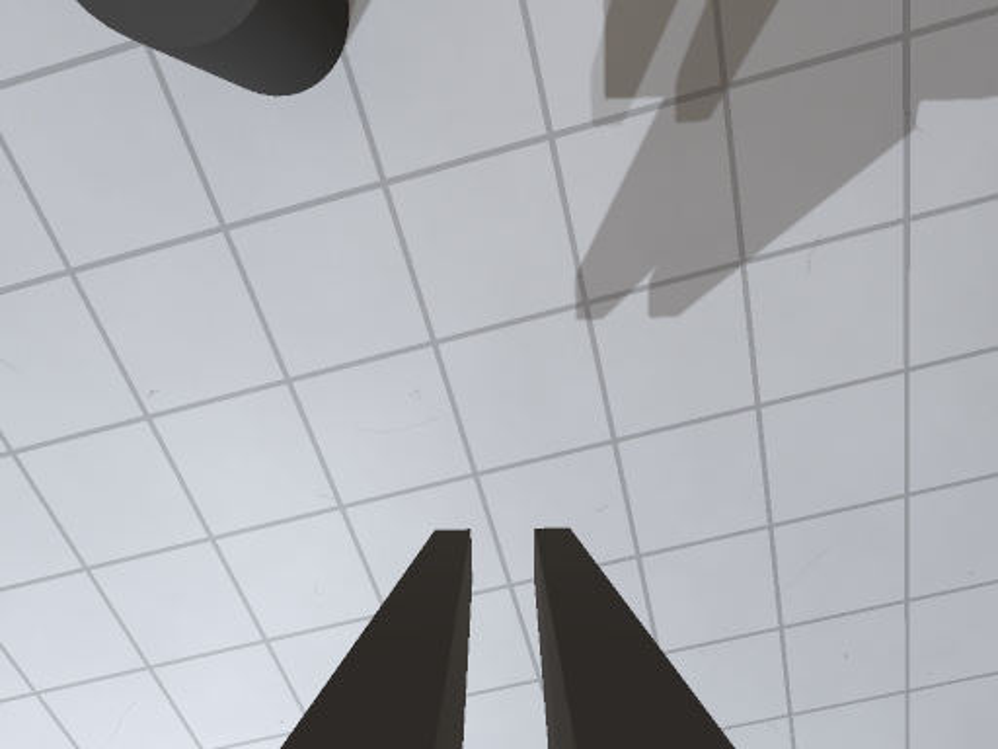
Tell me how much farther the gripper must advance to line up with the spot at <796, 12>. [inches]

2 inches

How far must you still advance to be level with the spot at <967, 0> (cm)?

5 centimetres

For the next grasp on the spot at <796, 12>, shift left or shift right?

right

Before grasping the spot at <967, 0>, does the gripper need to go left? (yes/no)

no

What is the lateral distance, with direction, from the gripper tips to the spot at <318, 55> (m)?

0.04 metres left

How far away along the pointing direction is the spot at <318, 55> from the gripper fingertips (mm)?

34 millimetres

